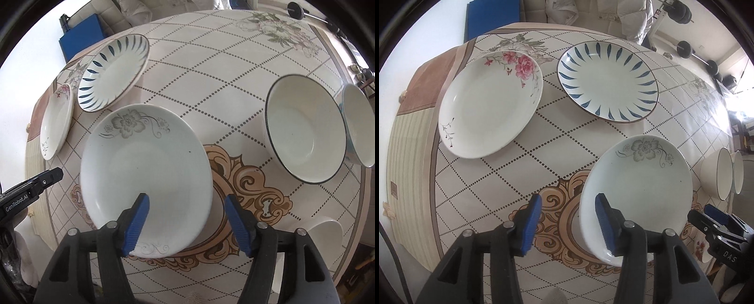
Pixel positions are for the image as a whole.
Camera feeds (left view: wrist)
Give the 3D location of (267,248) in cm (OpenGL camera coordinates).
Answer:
(4.0, -4.4, -5.3)

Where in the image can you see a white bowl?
(326, 236)

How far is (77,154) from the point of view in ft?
0.801

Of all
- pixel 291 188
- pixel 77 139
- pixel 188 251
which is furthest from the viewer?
pixel 77 139

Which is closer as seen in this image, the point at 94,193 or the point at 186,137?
the point at 186,137

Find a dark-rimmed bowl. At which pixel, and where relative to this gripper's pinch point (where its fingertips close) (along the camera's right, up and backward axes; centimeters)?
(304, 133), offset (16.3, 7.2, -1.9)

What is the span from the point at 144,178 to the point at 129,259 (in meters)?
0.167

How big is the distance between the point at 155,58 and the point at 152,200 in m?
0.236

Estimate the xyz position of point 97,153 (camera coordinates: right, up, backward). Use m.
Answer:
(-0.134, 0.009, -0.188)

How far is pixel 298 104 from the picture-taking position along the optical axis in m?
0.148

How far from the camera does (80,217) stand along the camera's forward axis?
0.238 m

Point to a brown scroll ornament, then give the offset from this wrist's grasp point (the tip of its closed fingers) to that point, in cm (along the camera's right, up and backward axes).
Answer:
(253, 184), offset (8.3, 0.5, -3.6)

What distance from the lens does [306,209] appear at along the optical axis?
143mm

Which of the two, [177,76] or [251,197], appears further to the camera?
[177,76]

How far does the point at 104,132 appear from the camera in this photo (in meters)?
0.189

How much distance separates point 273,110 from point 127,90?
0.213 metres

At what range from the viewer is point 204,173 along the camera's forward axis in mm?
152

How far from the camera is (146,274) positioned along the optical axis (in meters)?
0.195

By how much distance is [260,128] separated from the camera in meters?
0.166

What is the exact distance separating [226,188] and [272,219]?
80 mm
